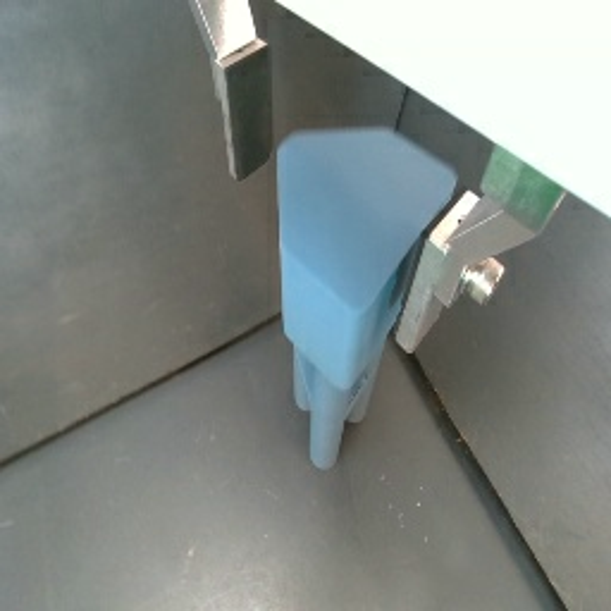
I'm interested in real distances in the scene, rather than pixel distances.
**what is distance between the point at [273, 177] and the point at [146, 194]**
Approximately 3 inches.

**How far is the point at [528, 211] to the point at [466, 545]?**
Approximately 7 inches.

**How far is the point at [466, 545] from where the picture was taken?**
Approximately 9 inches.

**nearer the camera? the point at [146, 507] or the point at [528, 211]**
The point at [528, 211].

